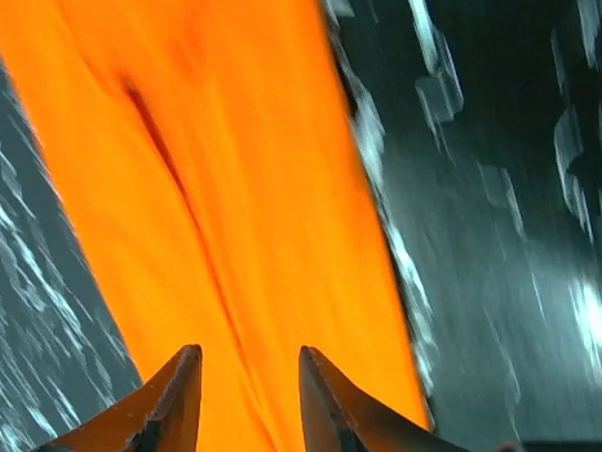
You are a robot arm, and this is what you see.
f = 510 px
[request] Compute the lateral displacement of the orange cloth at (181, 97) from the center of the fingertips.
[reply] 3.9 centimeters to the left
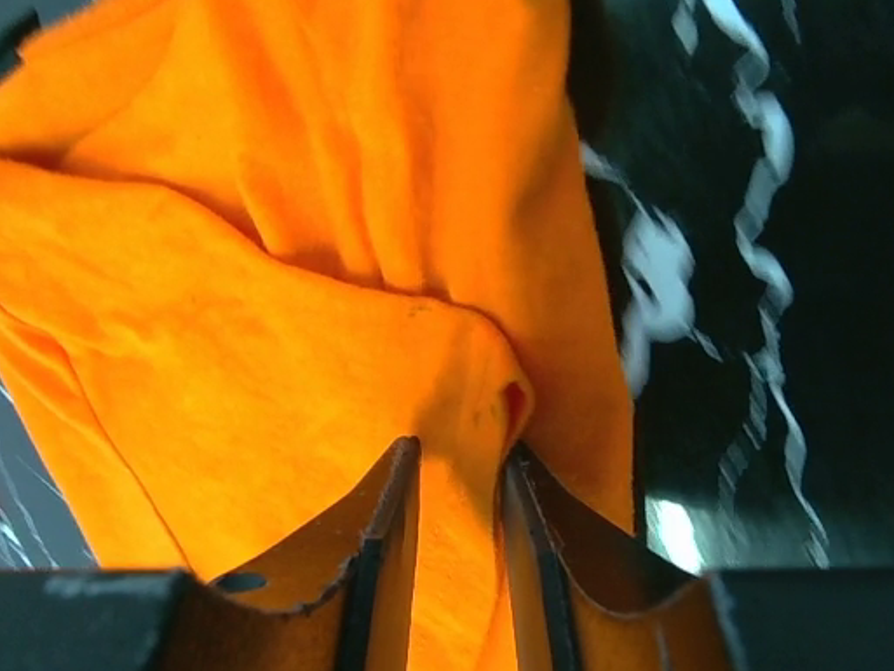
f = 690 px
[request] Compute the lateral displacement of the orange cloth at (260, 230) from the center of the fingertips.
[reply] 4.5 centimeters to the left
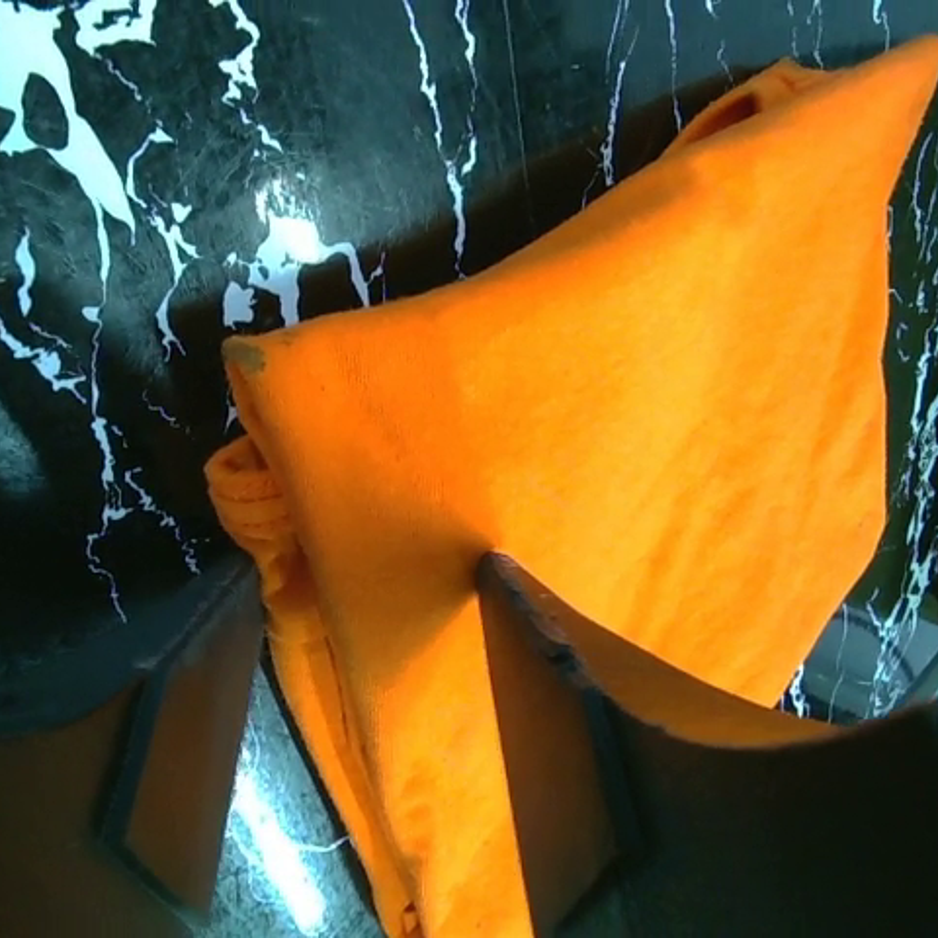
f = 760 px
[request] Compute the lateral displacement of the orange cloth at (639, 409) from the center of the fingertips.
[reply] 6.1 centimeters to the right
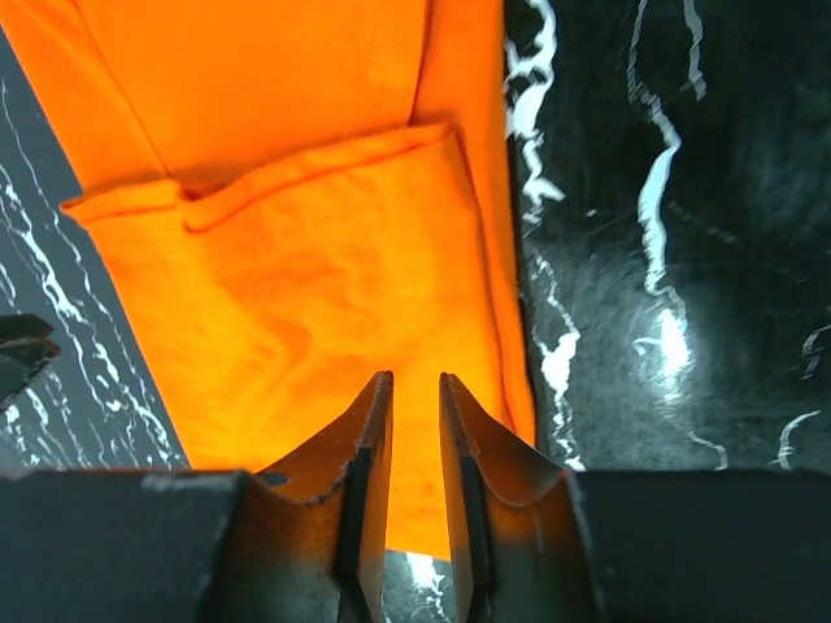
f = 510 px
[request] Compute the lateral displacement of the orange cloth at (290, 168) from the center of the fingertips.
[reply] 4.7 centimeters to the left
